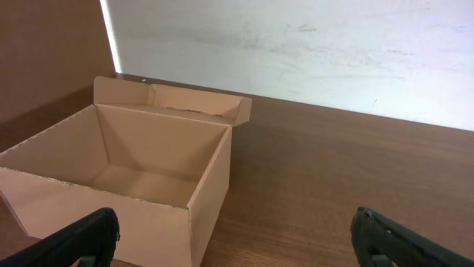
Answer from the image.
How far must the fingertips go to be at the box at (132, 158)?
about 0.300 metres
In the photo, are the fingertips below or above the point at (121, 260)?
above
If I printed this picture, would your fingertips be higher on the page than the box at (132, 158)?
no
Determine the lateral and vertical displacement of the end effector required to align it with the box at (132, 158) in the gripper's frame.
left 0.156 metres and down 0.115 metres
